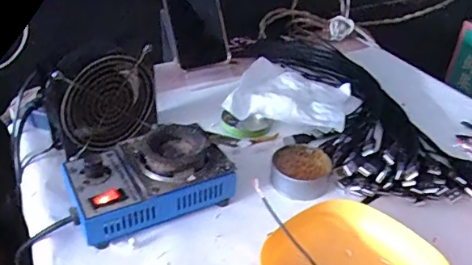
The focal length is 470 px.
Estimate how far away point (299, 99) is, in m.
0.61
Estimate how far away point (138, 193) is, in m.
0.44
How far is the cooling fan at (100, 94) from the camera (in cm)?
52.1
